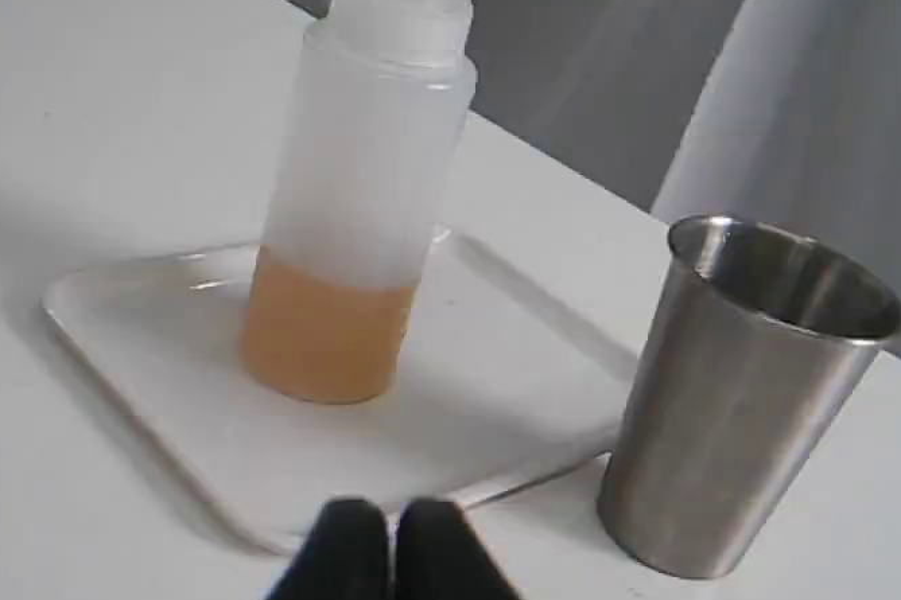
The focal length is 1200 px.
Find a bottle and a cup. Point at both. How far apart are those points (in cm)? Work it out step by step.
Bottle: pixel (358, 172), depth ≈ 46.4 cm
Cup: pixel (741, 396), depth ≈ 43.6 cm
Difference across the image ≈ 16.2 cm
Depth difference = 46.4 − 43.6 = 2.8 cm
Distance = √(difference across the image² + depth difference²) = √(16.2² + 2.8²) = 16.4 cm
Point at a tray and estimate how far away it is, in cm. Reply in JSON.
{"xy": [512, 390], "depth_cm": 57.8}
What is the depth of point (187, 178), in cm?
67.2
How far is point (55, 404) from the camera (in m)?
0.47
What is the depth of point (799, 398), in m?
0.43
